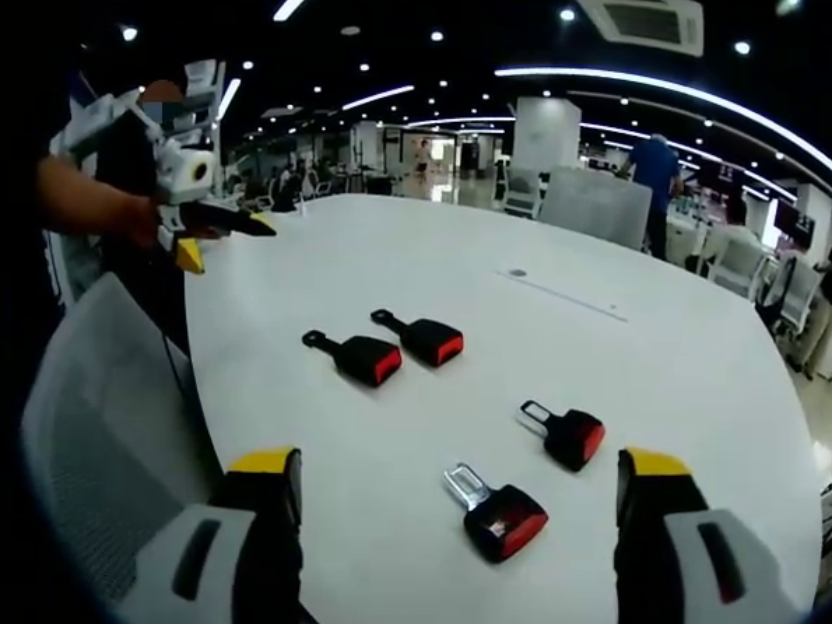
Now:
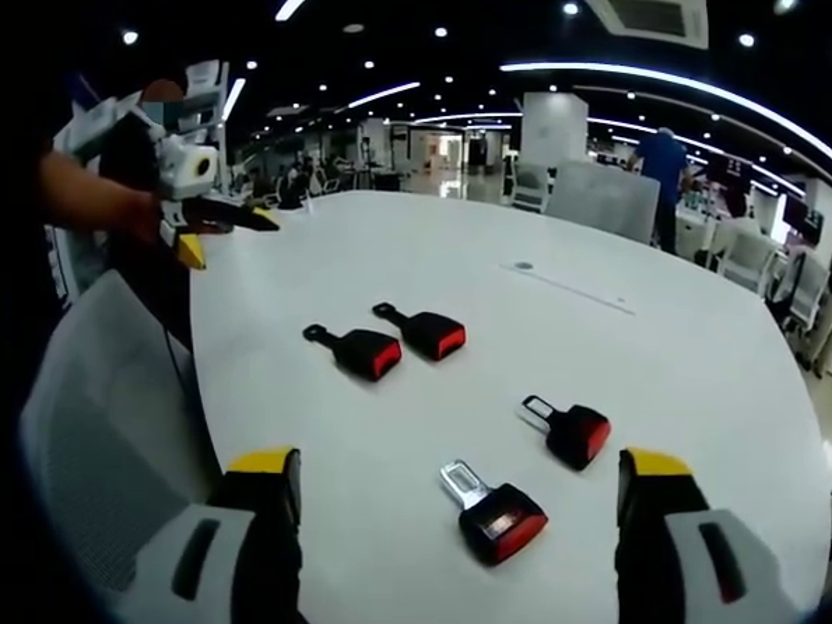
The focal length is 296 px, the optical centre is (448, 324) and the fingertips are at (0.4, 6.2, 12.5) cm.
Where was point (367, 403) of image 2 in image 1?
[368, 409]
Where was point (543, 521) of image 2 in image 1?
[544, 520]
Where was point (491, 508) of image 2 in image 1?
[494, 508]
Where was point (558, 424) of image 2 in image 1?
[555, 428]
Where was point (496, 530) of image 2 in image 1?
[500, 529]
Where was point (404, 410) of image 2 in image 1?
[406, 415]
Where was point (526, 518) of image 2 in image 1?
[528, 517]
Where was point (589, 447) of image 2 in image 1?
[585, 449]
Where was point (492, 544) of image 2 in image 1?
[498, 542]
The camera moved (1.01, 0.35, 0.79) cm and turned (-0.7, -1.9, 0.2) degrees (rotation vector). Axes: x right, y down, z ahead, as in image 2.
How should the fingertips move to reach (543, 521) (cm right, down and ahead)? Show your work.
In image 1: (544, 520)
Lens distortion: too large to triangulate
Depth by eye ≈ 15.9 cm
Right of the camera ≈ 6.3 cm
Down from the camera ≈ 13.2 cm
From the fingertips = (right, down, depth) - fingertips = (6.3, 13.2, 15.9) - (0.4, 6.2, 12.5) = (5.9, 7.0, 3.4) cm
Between the fingers? no
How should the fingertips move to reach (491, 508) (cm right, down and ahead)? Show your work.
In image 1: (494, 508)
Lens distortion: too large to triangulate
Depth by eye ≈ 16.6 cm
Right of the camera ≈ 2.8 cm
Down from the camera ≈ 12.1 cm
From the fingertips = (right, down, depth) - fingertips = (2.8, 12.1, 16.6) - (0.4, 6.2, 12.5) = (2.4, 5.9, 4.1) cm
Between the fingers? no
